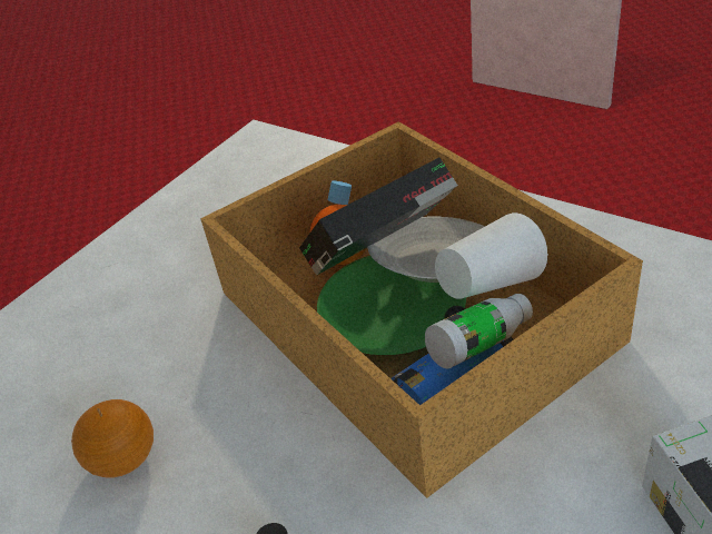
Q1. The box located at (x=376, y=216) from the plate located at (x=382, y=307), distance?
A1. approximately 15.7 centimeters

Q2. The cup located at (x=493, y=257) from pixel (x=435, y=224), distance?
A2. approximately 20.4 centimeters

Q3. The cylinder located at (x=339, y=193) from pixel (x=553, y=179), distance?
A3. approximately 185.8 centimeters

